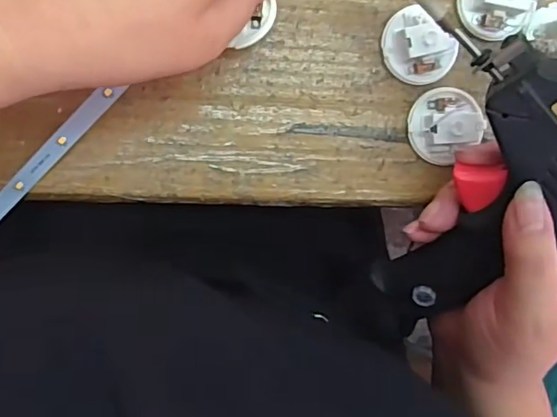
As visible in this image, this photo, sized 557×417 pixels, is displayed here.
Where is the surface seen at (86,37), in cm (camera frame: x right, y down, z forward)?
(-5.9, -5.3, 16.1)

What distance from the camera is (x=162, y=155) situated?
27.0cm

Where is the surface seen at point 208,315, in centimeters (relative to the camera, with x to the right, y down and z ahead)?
(-2.6, 3.8, 20.4)

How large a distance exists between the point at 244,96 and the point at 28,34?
5.04 inches

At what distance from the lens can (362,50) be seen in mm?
274

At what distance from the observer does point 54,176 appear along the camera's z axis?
0.869 ft

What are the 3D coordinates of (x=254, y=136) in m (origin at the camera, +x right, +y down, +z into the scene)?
(-0.013, -0.037, 0.274)

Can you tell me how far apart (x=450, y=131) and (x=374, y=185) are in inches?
1.78

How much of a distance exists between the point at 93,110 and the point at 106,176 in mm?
36

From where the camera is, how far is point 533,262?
0.766ft

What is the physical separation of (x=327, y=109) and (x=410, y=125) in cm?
4.3

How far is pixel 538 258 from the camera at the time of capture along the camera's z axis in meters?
0.233

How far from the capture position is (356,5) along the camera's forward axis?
0.887ft

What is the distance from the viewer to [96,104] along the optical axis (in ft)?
0.807

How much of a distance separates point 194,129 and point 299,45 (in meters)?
0.067

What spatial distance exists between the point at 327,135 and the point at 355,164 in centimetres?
2.1

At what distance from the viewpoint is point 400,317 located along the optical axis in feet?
0.957

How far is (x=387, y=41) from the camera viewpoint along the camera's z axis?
0.893 feet
